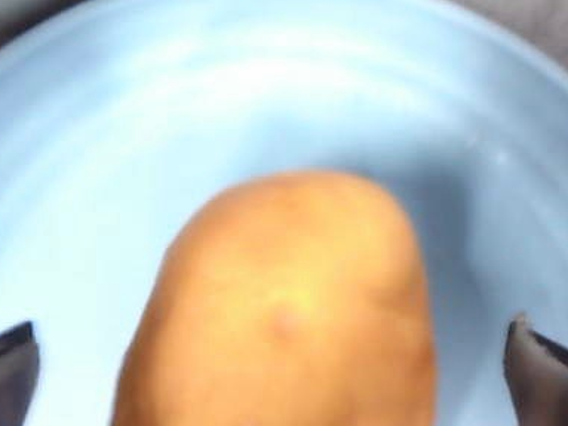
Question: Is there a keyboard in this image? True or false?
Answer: False.

Question: Does the potato at (285,348) lie closer than 10 mm to the tips of the claw? True or false?
Answer: False.

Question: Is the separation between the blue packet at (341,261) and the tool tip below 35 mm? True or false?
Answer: Not found.

Question: Do you see a plate anywhere? True or false?
Answer: True.

